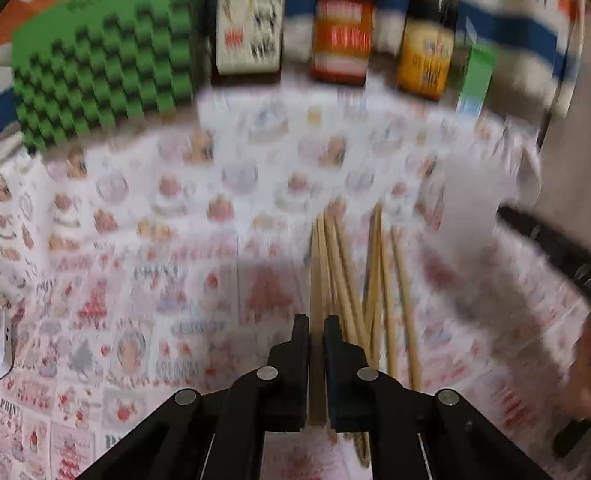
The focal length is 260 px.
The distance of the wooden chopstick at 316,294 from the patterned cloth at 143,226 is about 0.199 m.
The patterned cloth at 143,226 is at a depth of 0.255 m.
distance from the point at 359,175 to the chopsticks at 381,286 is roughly 0.127 m
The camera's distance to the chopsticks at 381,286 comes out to 0.234 m.
